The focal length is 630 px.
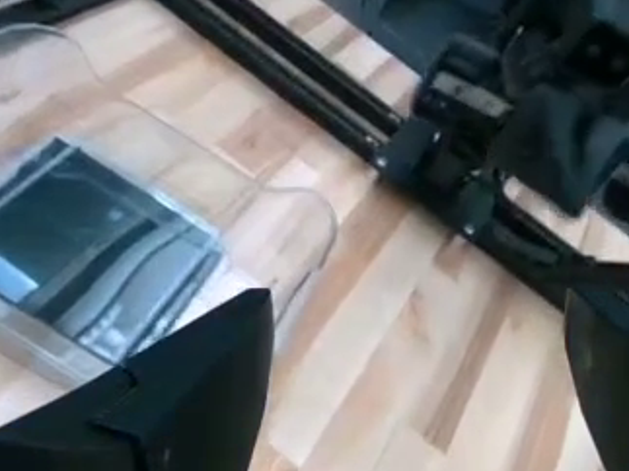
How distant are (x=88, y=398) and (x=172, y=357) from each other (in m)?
0.012

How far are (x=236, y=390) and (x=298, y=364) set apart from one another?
1.301 feet

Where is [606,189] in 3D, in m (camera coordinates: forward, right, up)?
(0.399, 0.192, 0.030)

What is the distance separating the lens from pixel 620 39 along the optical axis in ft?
1.151

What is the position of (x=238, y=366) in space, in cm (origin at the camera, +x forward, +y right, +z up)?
(8.8, -1.0, -1.8)

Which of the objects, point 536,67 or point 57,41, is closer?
point 536,67

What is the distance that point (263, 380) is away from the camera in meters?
0.102

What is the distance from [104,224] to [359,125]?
0.935ft

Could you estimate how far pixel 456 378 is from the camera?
0.523m

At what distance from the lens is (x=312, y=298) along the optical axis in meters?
0.515

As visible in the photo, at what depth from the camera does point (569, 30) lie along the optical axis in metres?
0.378

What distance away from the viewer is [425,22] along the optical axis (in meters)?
2.276

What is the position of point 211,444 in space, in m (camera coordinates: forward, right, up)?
(0.079, -0.012, -0.025)

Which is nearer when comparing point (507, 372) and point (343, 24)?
point (507, 372)

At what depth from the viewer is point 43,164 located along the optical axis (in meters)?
0.473

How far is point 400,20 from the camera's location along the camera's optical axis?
221.4 cm

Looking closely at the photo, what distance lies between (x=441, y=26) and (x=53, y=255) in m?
2.136

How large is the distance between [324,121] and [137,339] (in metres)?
0.304

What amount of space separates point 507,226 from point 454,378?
18.7cm

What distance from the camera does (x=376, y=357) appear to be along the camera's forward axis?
1.658 ft

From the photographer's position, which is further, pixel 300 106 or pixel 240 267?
pixel 300 106

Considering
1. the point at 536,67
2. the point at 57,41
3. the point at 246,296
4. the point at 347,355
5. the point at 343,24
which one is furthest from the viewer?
the point at 343,24

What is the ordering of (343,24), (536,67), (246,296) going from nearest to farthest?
(246,296)
(536,67)
(343,24)
